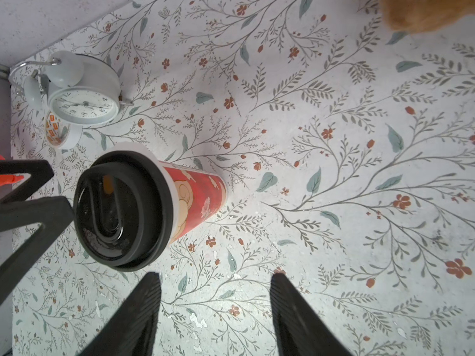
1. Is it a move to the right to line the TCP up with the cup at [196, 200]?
no
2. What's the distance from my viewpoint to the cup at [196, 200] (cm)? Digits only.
20.7
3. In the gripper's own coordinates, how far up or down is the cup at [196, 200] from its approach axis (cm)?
3.3 down
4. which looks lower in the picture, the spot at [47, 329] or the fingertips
the spot at [47, 329]
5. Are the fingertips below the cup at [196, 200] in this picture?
yes
